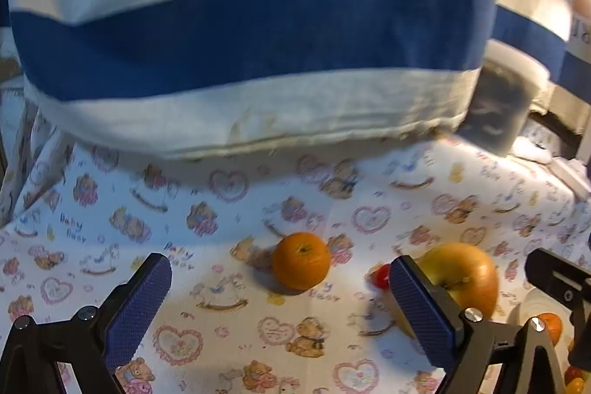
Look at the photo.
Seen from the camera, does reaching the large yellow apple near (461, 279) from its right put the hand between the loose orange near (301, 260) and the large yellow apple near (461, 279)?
No
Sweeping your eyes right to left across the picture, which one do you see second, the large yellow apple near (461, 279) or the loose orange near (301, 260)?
The loose orange
